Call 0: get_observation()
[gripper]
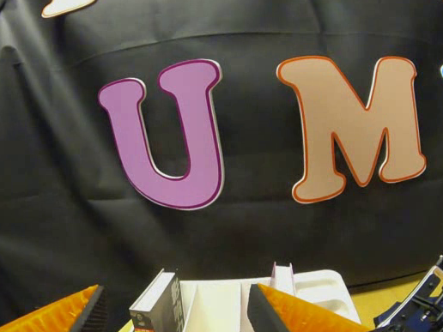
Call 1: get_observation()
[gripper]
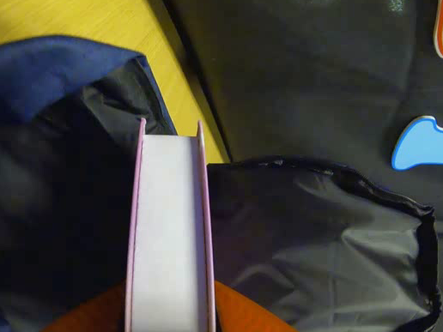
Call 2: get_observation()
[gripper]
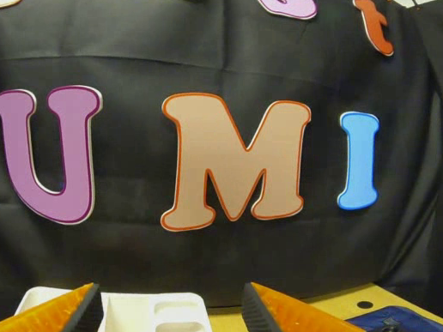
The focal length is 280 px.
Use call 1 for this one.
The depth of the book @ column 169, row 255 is 93 mm.
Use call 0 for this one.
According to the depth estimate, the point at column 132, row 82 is 518 mm from the camera.
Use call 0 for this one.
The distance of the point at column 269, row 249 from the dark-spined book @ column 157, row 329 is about 325 mm.
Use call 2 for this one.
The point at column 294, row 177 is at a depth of 649 mm.
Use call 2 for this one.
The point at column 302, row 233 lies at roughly 682 mm from the camera.
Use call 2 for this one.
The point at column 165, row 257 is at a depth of 577 mm.
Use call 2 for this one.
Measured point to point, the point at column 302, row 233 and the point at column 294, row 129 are 301 mm apart.
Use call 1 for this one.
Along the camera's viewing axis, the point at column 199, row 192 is 111 mm out.
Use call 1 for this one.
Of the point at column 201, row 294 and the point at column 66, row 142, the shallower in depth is the point at column 201, row 294.
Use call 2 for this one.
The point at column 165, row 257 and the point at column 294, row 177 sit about 366 mm from each other.
